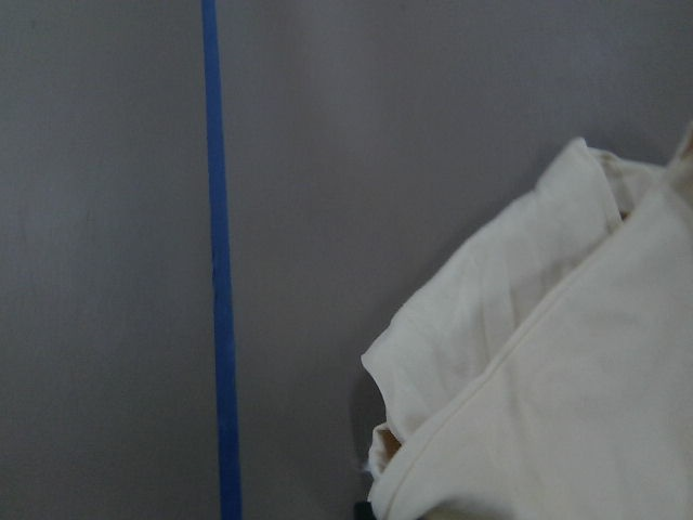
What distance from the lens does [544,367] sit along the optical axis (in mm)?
223

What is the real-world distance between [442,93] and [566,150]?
2.71 inches

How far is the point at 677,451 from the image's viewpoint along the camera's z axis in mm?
209

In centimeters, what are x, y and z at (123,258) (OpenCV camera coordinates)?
(-11.8, -0.2, 26.7)

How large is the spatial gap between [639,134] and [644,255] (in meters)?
0.06

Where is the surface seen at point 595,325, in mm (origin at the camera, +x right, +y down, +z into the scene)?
(110, 28, 224)

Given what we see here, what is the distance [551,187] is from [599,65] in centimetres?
7.2

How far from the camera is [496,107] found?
0.835 feet

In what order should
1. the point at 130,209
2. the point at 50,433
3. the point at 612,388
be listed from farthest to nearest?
the point at 130,209
the point at 50,433
the point at 612,388

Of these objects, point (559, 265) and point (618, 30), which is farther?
point (618, 30)

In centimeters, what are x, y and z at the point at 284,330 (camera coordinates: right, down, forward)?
(-3.0, 3.2, 23.9)

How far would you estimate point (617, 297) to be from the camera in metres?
0.22

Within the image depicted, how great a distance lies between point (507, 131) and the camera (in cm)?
24.9

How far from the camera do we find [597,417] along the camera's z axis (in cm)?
21.8

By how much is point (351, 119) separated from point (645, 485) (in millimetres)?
216

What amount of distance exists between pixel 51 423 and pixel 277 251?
0.14 m

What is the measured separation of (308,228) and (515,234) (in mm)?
100

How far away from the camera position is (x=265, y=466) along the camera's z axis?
221 mm

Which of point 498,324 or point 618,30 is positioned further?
point 618,30

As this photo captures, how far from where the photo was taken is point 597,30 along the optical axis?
25.7cm

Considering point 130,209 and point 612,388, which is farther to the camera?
point 130,209

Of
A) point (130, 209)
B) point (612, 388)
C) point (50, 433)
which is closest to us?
point (612, 388)

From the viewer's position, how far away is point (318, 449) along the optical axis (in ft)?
0.72
